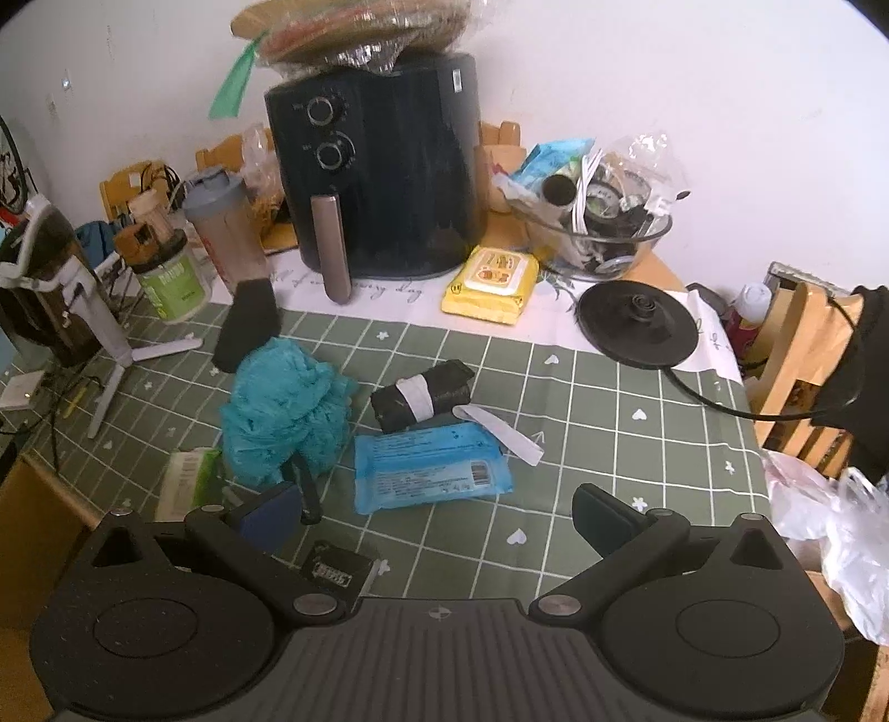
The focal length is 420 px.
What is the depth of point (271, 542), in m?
0.103
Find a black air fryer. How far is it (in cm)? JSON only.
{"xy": [378, 178], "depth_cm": 42.6}
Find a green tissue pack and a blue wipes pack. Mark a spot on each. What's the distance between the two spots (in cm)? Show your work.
Green tissue pack: at (186, 484), depth ≈ 33.8 cm
Blue wipes pack: at (431, 472), depth ≈ 33.8 cm
Difference across the image ≈ 23.5 cm
Depth difference = 33.8 - 33.8 = 0.0 cm
Distance = sqrt(difference across the image^2 + depth difference^2) = sqrt(23.5^2 + 0.0^2) = 23.5 cm
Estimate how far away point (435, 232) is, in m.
0.492
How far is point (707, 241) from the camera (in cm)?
65.5
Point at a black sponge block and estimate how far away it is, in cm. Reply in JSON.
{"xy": [248, 325], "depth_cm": 42.2}
